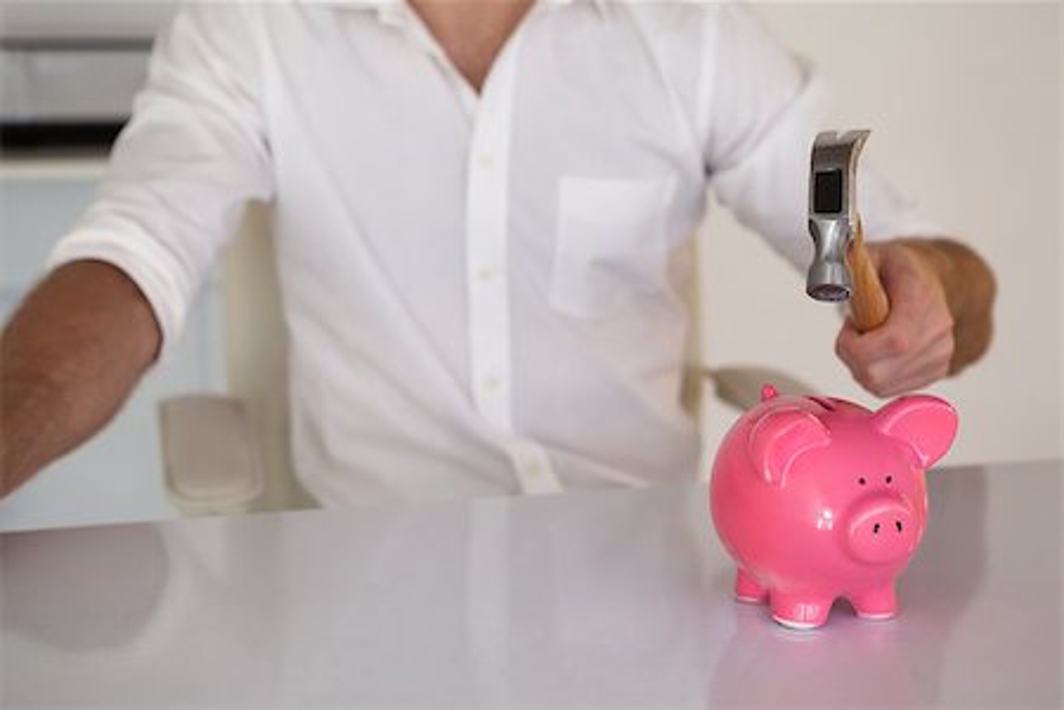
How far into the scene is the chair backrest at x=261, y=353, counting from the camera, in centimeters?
227.1
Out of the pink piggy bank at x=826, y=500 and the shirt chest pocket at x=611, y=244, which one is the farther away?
shirt chest pocket
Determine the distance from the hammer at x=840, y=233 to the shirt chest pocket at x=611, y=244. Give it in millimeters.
799
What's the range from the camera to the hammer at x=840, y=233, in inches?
54.1
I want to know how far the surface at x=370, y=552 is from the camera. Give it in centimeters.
161.9
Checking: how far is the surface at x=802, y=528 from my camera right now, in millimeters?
1408
